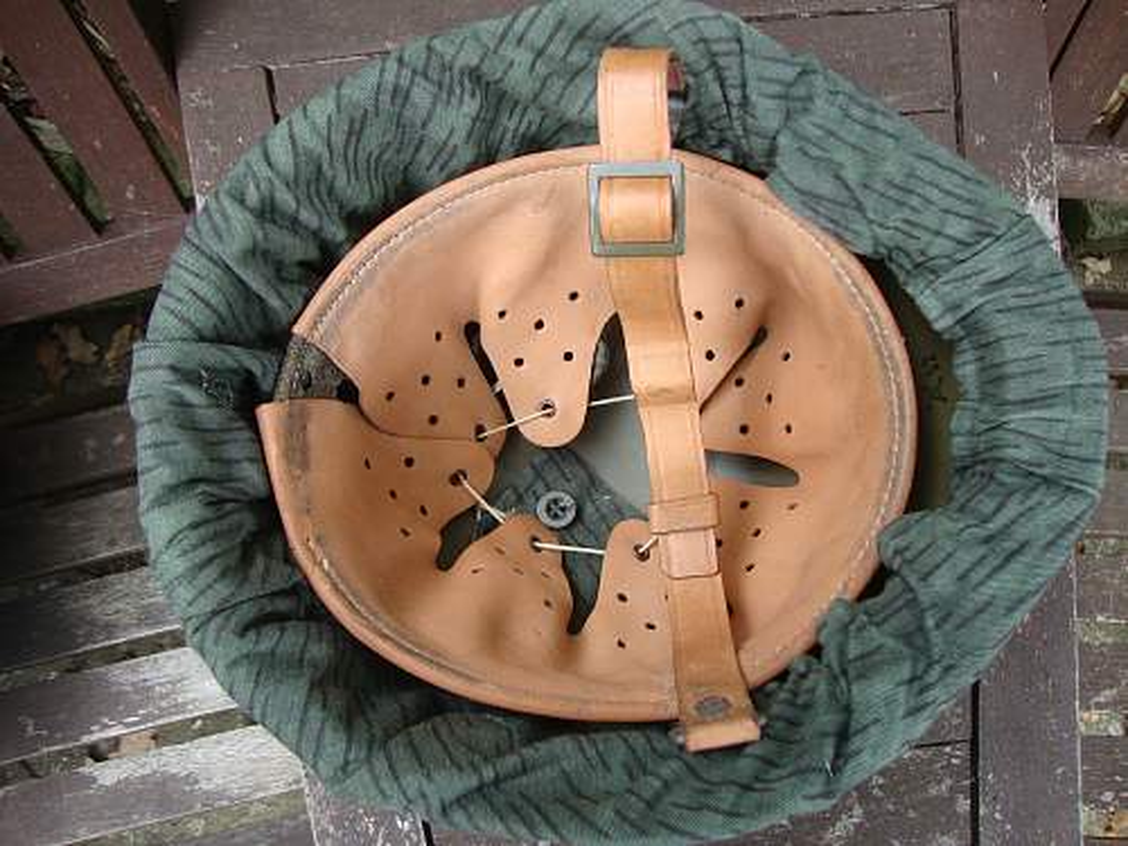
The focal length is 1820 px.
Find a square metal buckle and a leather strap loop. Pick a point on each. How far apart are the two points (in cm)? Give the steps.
Square metal buckle: pixel (637, 172), depth: about 61.0 cm
Leather strap loop: pixel (671, 402), depth: about 64.5 cm
Difference across the image: about 7.8 cm
Depth difference = 64.5 - 61.0 = 3.5 cm
Total distance = sqrt(difference across the image^2 + depth difference^2) = sqrt(7.8^2 + 3.5^2) = 8.5 cm
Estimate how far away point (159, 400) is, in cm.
60.4
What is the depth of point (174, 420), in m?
0.603
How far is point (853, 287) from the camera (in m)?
0.626
